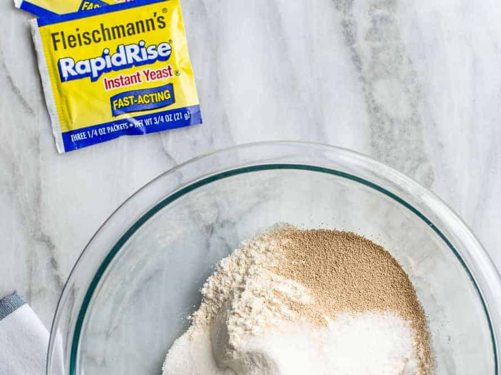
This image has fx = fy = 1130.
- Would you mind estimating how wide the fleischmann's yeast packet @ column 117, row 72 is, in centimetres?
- 8.3 cm or so.
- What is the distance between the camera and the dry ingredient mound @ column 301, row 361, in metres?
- 0.566 m from the camera.
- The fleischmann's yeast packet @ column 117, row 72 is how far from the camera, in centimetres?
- 63.7 cm or so.
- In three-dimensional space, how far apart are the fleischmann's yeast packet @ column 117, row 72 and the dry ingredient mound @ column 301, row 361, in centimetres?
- Roughly 20.3 cm.
